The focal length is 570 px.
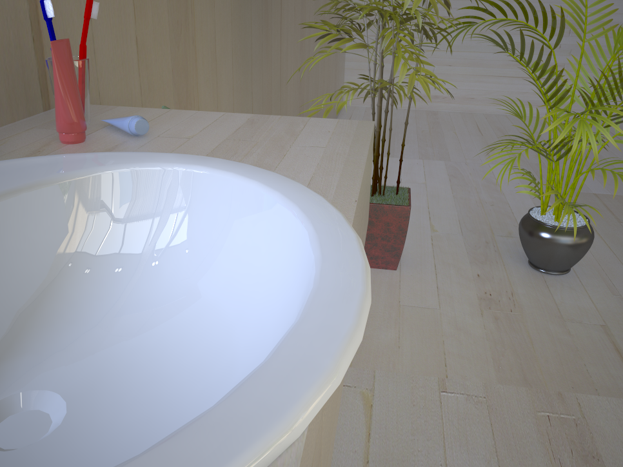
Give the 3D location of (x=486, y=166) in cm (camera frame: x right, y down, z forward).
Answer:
(103, -40, 334)

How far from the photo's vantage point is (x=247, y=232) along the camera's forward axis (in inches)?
23.2

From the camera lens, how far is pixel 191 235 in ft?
2.08

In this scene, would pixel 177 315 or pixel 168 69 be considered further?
pixel 168 69

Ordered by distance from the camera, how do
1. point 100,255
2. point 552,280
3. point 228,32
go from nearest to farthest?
point 100,255 < point 228,32 < point 552,280

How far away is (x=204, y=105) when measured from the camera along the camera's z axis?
1680 millimetres

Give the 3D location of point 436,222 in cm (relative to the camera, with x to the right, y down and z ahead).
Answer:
(56, -5, 253)

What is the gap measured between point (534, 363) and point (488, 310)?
0.92 ft

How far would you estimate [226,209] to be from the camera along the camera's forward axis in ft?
2.02

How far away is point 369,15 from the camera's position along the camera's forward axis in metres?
2.00

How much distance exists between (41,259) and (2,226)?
0.18 feet

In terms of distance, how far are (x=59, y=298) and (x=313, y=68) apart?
11.2 ft

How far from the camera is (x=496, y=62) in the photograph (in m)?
5.75

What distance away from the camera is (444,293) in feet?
6.46

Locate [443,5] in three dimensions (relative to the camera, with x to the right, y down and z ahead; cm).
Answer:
(37, -64, 156)

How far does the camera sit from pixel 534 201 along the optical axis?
9.22 ft

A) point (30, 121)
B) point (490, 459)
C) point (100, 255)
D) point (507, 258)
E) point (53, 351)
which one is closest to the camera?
point (53, 351)

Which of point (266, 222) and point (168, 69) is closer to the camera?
point (266, 222)

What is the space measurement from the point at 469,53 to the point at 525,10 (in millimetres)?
4215

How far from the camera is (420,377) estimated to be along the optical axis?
1.55 meters

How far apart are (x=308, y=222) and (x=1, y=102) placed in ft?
1.88

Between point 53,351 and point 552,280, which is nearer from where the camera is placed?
point 53,351

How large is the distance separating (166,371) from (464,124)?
17.5 ft
